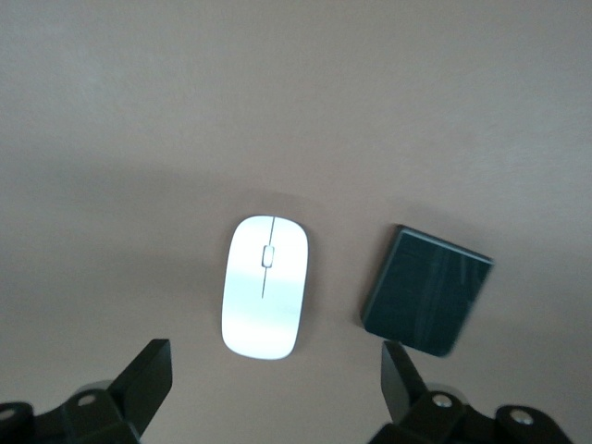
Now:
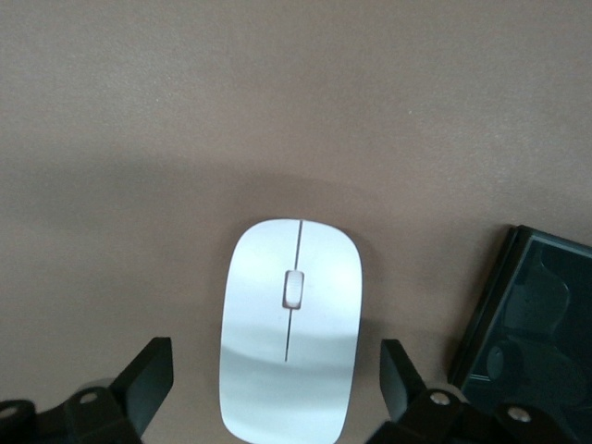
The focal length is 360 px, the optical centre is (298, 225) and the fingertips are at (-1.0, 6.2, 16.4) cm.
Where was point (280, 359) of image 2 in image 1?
[259, 296]
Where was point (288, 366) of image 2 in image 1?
[264, 300]
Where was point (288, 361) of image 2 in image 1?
[263, 297]
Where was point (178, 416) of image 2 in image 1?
[191, 338]
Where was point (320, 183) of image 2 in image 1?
[286, 195]
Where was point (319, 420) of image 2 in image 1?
[282, 336]
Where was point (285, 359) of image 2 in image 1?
[262, 296]
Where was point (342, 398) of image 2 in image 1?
[295, 323]
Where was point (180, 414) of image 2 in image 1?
[192, 337]
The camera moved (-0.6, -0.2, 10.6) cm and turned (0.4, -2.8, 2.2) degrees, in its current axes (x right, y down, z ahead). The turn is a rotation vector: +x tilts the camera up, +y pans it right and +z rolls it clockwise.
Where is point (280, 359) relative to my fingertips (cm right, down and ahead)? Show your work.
Same point in image 1: (259, 296)
Lens distortion: small
Without the rotation = (259, 296) rotated by (-0.4, 2.8, -2.2) degrees = (279, 299)
Disparity in y = 299 - 359 = -60 px
Pixels from centre = 299 - 225 = 74 px
Depth = (focal length · move down - pixels from centre · move ahead) / disparity = (360 · (-0.2) - 74 · 10.6) / (-60) = (-72 - 784.4) / (-60) = -856.4 / (-60) = 14.3 cm
Right of the camera = (x - centre x) · depth / focal length = (280 - 298) · 14.3 / 360 = -0.7 cm
Down from the camera = (y - centre y) · depth / focal length = (359 - 225) · 14.3 / 360 = 5.3 cm
Offset = (right, down, depth) - fingertips = (-0.7, 5.3, 14.3) - (-1.0, 6.2, 16.4) = (0.3, -0.9, -2.1) cm
Would closing now pinch that exact spot? maybe
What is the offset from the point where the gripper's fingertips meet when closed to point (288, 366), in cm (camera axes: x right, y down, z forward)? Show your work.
Same point in image 1: (264, 300)
Lens distortion: small
Without the rotation = (264, 300) rotated by (-0.4, 2.8, -2.2) degrees = (285, 303)
Disparity in y = 303 - 366 = -63 px
Pixels from centre = 303 - 225 = 78 px
Depth = (focal length · move down - pixels from centre · move ahead) / disparity = (360 · (-0.2) - 78 · 10.6) / (-63) = (-72 - 826.8) / (-63) = -898.8 / (-63) = 14.3 cm
Right of the camera = (x - centre x) · depth / focal length = (288 - 298) · 14.3 / 360 = -0.4 cm
Down from the camera = (y - centre y) · depth / focal length = (366 - 225) · 14.3 / 360 = 5.6 cm
Offset = (right, down, depth) - fingertips = (-0.4, 5.6, 14.3) - (-1.0, 6.2, 16.4) = (0.6, -0.6, -2.1) cm
Would closing now pinch that exact spot? yes
